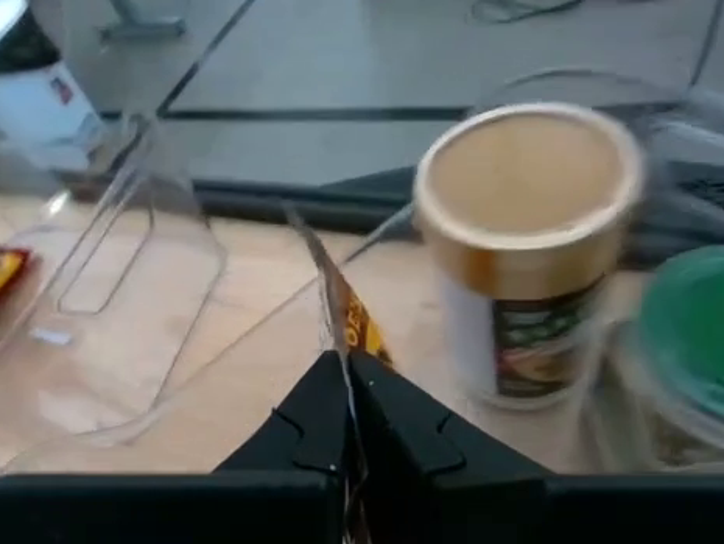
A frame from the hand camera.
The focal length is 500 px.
width across the gold-lidded jar seen at (x=530, y=251) (inches): 2.4
true distance the gold-lidded jar seen at (x=530, y=251) to the green-lidded jar seen at (x=716, y=334) (inches): 1.7
